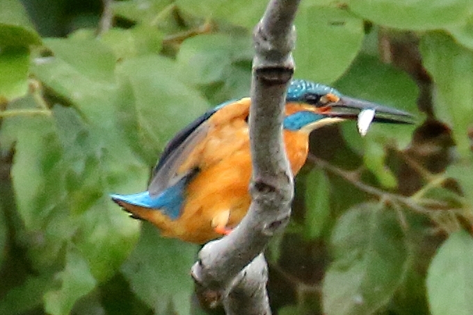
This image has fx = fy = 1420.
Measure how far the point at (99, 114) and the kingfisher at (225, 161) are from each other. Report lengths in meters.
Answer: 0.095
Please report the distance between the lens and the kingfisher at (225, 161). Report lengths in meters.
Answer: 0.725
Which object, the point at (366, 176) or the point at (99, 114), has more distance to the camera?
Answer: point at (366, 176)
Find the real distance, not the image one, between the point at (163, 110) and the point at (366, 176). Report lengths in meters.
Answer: 0.220
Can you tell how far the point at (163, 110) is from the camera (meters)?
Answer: 0.819
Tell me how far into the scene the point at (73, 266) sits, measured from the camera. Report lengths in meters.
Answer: 0.820
